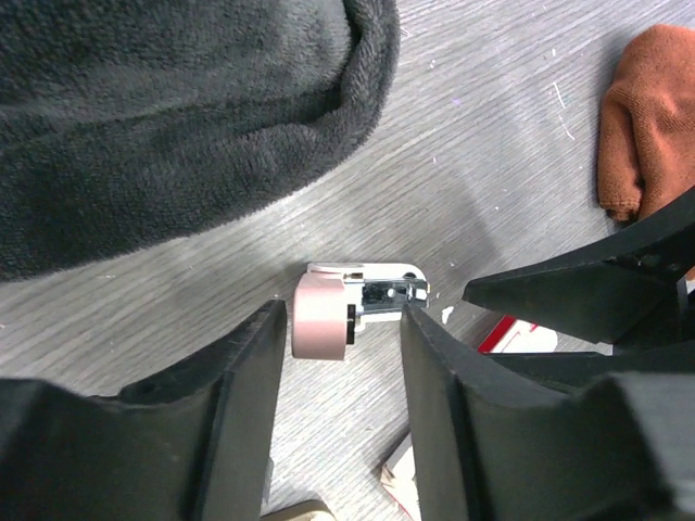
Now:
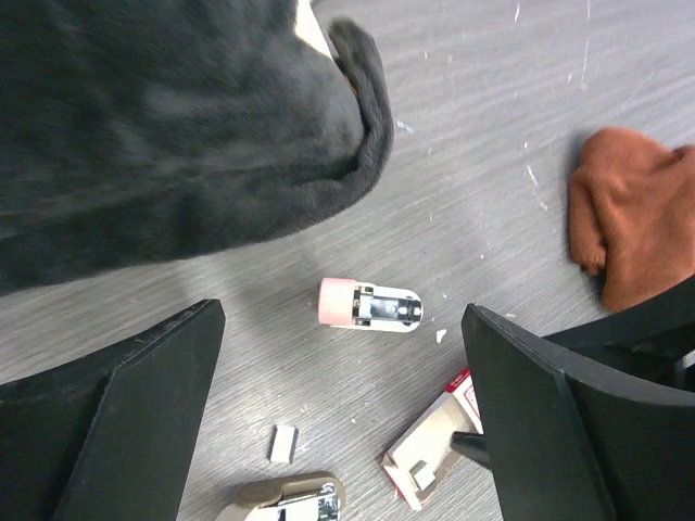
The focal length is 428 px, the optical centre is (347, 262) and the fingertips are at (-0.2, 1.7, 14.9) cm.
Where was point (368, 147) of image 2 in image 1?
[360, 65]
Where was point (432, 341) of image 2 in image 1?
[438, 322]
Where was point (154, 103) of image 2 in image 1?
out of view
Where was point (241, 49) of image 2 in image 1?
out of view
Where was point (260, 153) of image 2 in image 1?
[165, 84]
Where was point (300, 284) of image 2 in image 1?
[262, 271]
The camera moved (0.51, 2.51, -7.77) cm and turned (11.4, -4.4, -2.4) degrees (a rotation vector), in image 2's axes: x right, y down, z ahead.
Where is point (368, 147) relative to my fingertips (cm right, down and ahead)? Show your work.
In image 1: (360, 65)
Lens distortion: small
With the camera's turn undone = (360, 65) rotated by (-11.4, 4.4, 2.4) degrees = (397, 161)
Disparity in x = 397 - 368 = 29 px
Pixels from centre = 397 - 347 = 50 px
Depth = (focal length × move right - pixels from centre × move ahead) / disparity = (428 × 0.51 - 50 × (-7.77)) / 29 = (218.28 - (-388.5)) / 29 = 606.78 / 29 = 20.9 cm
Right of the camera = (x - centre x) × depth / focal length = (368 - 347) × 20.9 / 428 = 1.0 cm
Down from the camera = (y - centre y) × depth / focal length = (147 - 262) × 20.9 / 428 = -5.6 cm
Offset = (right, down, depth) - fingertips = (1.0, -5.6, 20.9) - (-0.2, 1.7, 14.9) = (1.2, -7.3, 6.0) cm
Between the fingers? no
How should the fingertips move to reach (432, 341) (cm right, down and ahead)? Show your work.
In image 1: (438, 322)
Lens distortion: small
With the camera's turn undone = (438, 322) rotated by (-11.4, 4.4, 2.4) degrees = (474, 420)
Disparity in y = 420 - 341 = 79 px
Pixels from centre = 420 - 262 = 158 px
Depth = (focal length × move down - pixels from centre × move ahead) / disparity = (428 × 2.51 - 158 × (-7.77)) / 79 = (1074.28 - (-1227.66)) / 79 = 2301.94 / 79 = 29.1 cm
Right of the camera = (x - centre x) × depth / focal length = (432 - 347) × 29.1 / 428 = 5.8 cm
Down from the camera = (y - centre y) × depth / focal length = (341 - 262) × 29.1 / 428 = 5.4 cm
Offset = (right, down, depth) - fingertips = (5.8, 5.4, 29.1) - (-0.2, 1.7, 14.9) = (6.0, 3.7, 14.2) cm
Between the fingers? no
